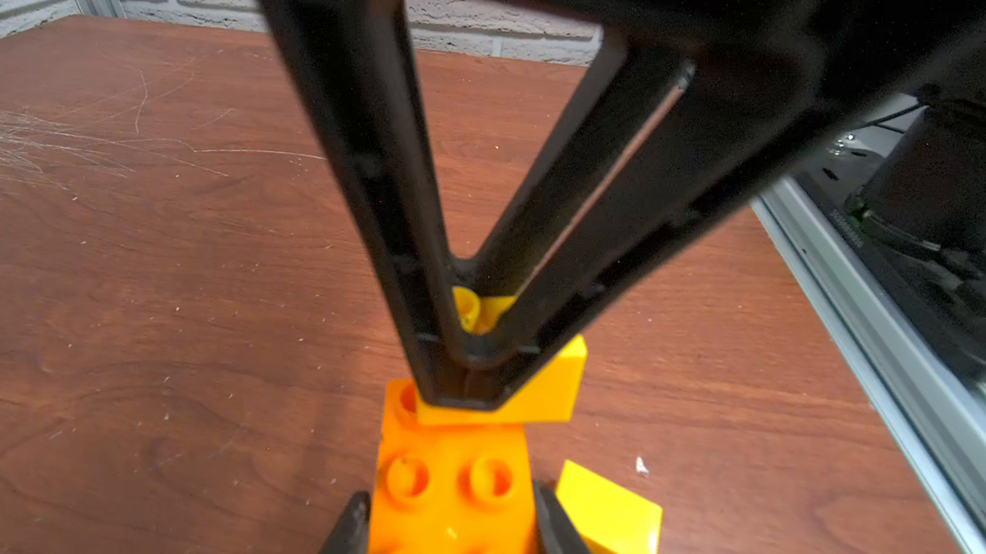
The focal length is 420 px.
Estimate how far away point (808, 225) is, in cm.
26.5
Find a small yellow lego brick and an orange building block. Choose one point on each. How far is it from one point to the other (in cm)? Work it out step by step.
Small yellow lego brick: at (616, 519), depth ≈ 12.6 cm
Orange building block: at (453, 551), depth ≈ 8.1 cm
Gap in the image plane ≈ 5.2 cm
Depth gap = 12.6 − 8.1 = 4.5 cm
Distance = √(gap in the image plane² + depth gap²) = √(5.2² + 4.5²) = 6.9 cm
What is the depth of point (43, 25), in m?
0.477
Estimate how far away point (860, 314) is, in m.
0.219
